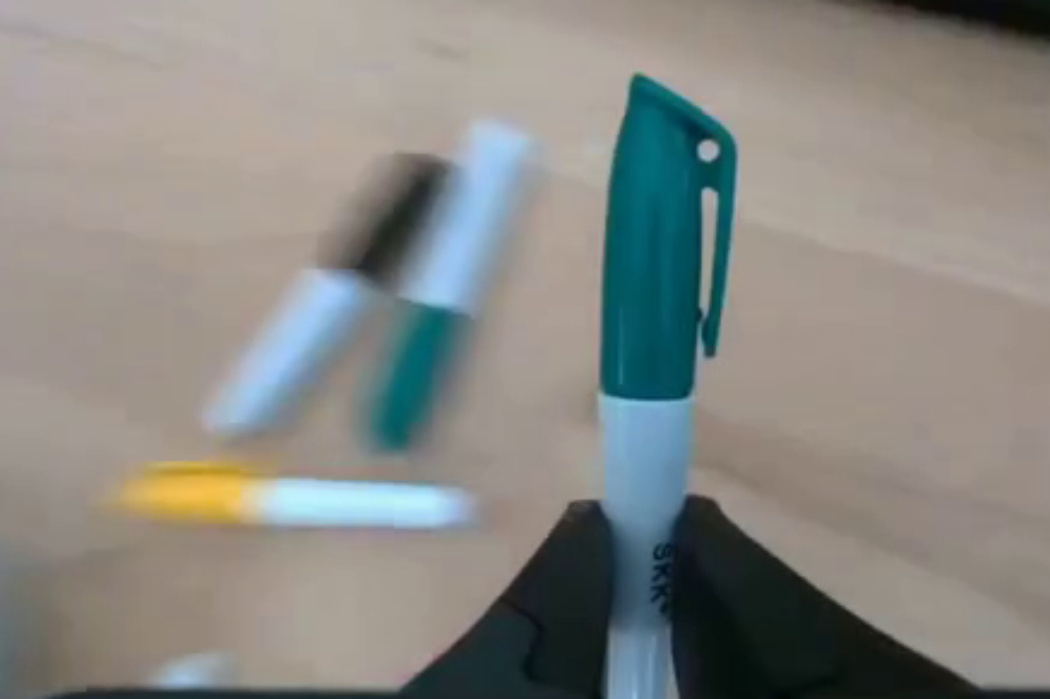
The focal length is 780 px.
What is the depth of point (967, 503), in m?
0.182
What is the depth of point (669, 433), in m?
0.097
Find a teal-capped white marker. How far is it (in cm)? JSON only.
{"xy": [464, 239], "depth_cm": 20.8}
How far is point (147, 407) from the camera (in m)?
0.221
